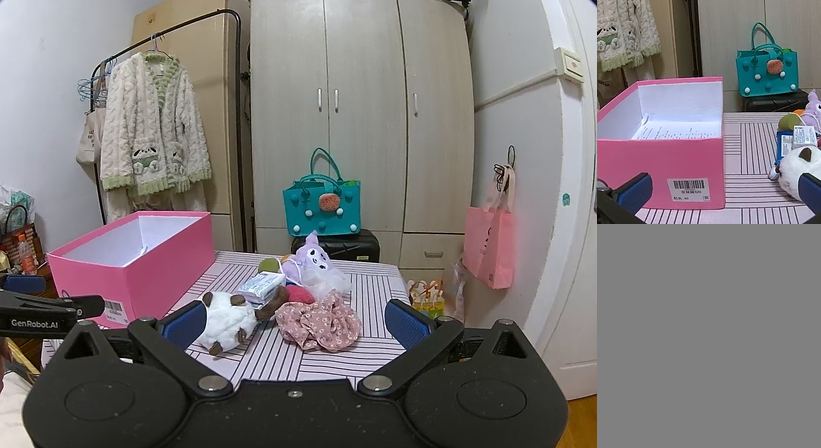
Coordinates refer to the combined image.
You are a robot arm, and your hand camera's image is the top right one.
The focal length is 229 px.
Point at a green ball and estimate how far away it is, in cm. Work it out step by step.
Location: (788, 122)
Opposite edges: (778, 122), (800, 122)
Apparent size = 800 - 778 = 22 px
Real size: about 4.5 cm
Depth = focal length * real size / apparent size = 229 * 4.5 / 22 = 46.8 cm
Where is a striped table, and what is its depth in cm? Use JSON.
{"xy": [745, 217], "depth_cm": 26.5}
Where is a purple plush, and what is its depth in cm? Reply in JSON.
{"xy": [818, 110], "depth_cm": 45.5}
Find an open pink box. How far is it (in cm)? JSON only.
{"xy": [647, 159], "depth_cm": 24.5}
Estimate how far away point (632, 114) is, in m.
0.45
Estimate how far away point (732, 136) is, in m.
0.46
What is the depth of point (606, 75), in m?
1.21
